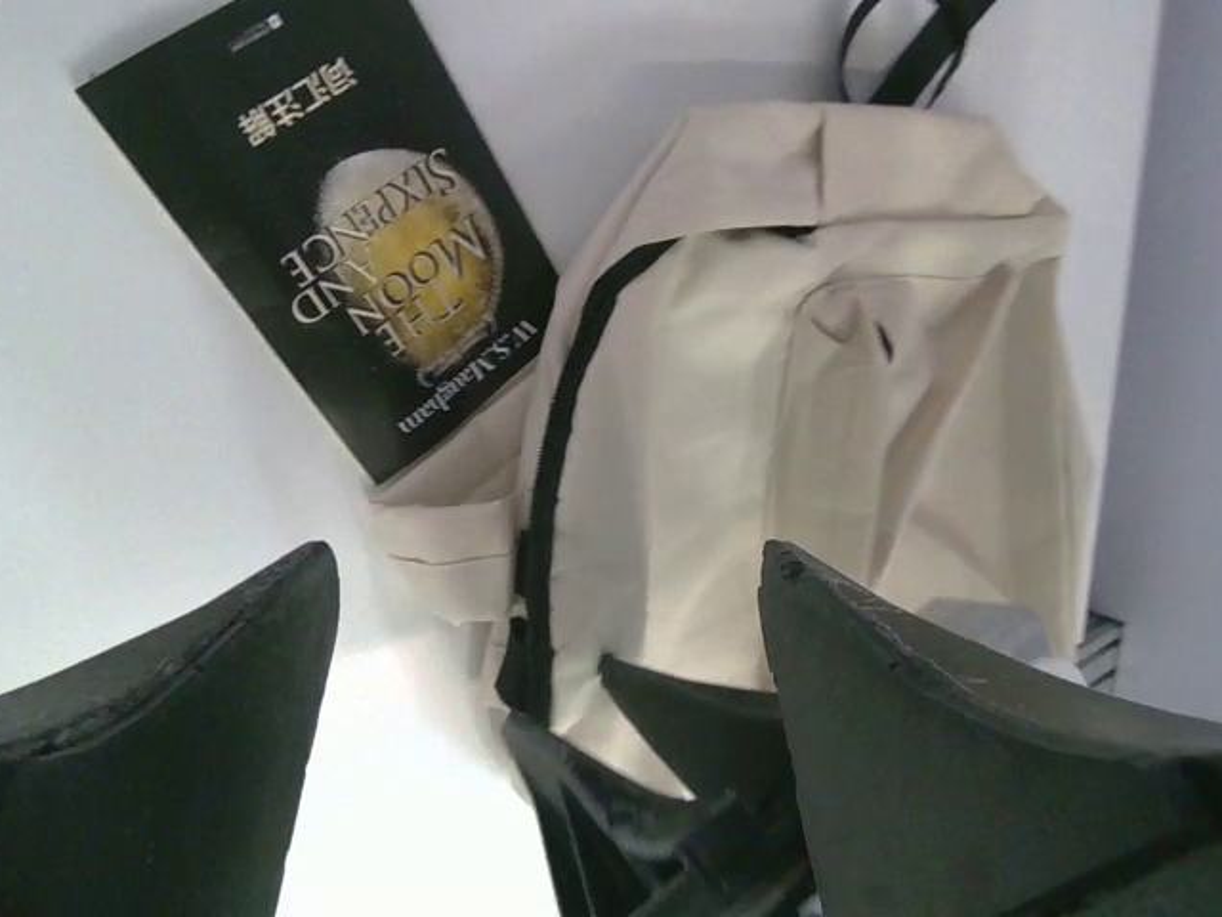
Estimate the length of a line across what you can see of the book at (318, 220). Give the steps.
Physical size ≈ 10.7 cm
Endpoints: (229, 289), (464, 109)
Apparent size = √((464 - 229)² + (289 - 109)²) = 296 px
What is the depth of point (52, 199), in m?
0.24
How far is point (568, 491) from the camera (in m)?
0.32
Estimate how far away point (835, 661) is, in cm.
10.9
